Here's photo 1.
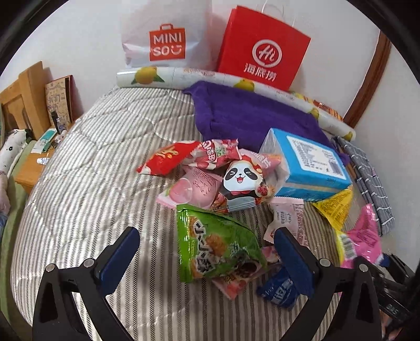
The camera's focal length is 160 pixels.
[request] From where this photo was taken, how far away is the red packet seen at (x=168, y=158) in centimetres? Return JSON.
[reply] {"value_cm": 15.8}
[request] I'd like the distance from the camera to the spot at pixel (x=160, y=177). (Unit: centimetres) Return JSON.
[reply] {"value_cm": 19.2}
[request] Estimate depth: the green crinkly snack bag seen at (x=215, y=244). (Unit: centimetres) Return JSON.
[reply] {"value_cm": 11.2}
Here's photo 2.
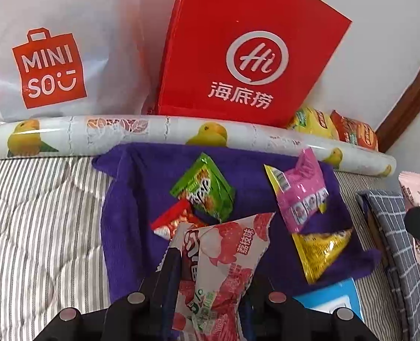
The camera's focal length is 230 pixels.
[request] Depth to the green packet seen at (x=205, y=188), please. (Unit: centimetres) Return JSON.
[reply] {"value_cm": 24.6}
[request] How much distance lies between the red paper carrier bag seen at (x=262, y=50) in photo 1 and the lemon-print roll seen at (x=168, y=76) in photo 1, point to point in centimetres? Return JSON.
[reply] {"value_cm": 25.8}
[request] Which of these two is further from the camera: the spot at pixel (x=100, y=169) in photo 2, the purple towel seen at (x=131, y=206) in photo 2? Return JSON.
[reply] {"value": "spot at pixel (x=100, y=169) in photo 2"}
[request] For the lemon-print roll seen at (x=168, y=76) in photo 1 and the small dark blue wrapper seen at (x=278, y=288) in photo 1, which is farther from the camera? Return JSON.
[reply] {"value": "lemon-print roll"}
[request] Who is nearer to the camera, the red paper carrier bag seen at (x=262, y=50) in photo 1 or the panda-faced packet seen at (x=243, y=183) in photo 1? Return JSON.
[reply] {"value": "panda-faced packet"}
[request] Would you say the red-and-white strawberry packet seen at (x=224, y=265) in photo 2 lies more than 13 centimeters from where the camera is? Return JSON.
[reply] {"value": false}
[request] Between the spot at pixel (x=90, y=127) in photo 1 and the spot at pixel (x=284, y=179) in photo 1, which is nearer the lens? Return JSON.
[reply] {"value": "spot at pixel (x=284, y=179) in photo 1"}
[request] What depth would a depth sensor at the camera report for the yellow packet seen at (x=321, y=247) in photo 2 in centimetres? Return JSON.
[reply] {"value_cm": 25.1}
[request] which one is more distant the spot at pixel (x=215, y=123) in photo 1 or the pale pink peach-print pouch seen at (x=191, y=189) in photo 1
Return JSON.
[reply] {"value": "spot at pixel (x=215, y=123) in photo 1"}
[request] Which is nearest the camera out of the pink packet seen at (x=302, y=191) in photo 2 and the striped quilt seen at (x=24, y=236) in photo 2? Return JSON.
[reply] {"value": "striped quilt"}
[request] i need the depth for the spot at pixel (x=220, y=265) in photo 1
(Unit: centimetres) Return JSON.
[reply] {"value_cm": 11.2}
